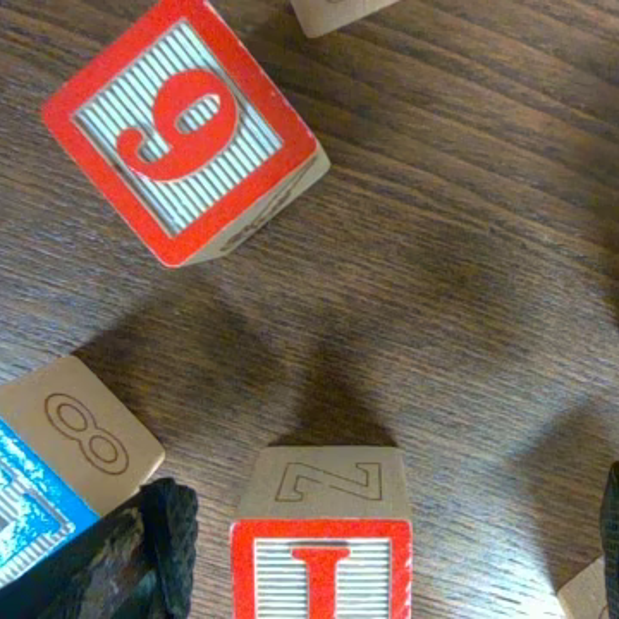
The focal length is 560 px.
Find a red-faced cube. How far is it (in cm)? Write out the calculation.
Pixel: (174, 121)
Endpoints: (110, 198), (262, 71)
Size in the image = √((262 − 110)² + (198 − 71)²) = 198 px
Physical size ≈ 2.9 cm
Depth = focal length × physical size / size in the image = 560 × 2.9 / 198 = 8.2 cm
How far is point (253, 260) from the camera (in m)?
0.114
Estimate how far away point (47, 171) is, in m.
0.112
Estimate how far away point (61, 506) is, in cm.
8.9
